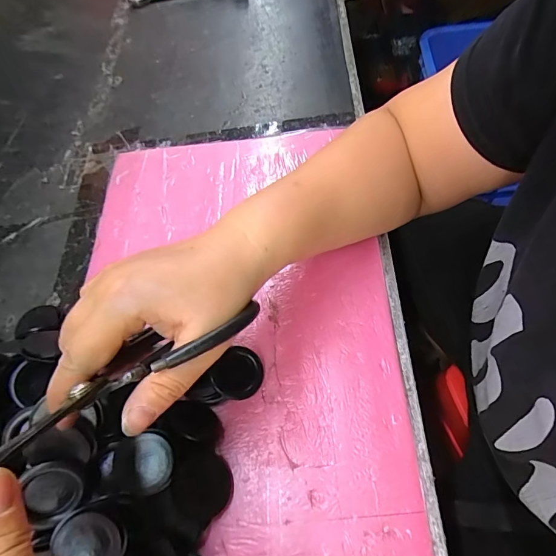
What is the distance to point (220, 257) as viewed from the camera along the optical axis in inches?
9.45

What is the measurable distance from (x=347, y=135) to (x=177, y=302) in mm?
211

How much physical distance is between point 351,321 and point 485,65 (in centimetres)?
20.7

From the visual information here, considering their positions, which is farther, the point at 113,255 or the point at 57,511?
the point at 113,255

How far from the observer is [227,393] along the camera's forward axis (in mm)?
303

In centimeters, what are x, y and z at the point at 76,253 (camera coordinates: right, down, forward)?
(-20.2, -2.3, 42.4)

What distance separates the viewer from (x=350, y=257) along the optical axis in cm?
36.4

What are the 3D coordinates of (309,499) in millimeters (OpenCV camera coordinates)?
(23, 156, 269)

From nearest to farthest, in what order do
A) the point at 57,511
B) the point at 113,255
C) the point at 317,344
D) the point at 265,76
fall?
1. the point at 57,511
2. the point at 317,344
3. the point at 113,255
4. the point at 265,76

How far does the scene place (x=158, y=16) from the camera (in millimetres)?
645

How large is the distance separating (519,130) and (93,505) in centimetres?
35.7

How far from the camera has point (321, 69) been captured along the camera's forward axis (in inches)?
20.60

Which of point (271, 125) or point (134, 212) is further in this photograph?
point (271, 125)

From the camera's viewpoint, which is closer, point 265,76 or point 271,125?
point 271,125

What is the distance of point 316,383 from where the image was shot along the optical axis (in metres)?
0.31

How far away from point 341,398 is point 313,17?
0.55m

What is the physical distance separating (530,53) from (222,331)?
233 millimetres

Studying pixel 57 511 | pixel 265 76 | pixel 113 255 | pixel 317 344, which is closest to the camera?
pixel 57 511

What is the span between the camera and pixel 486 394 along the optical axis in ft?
0.89

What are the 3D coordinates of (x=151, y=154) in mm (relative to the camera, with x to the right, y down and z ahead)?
(-143, -141, 479)

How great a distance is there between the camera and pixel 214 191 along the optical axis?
0.43 m

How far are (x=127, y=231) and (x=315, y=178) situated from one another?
0.22 metres

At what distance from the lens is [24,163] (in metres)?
0.50
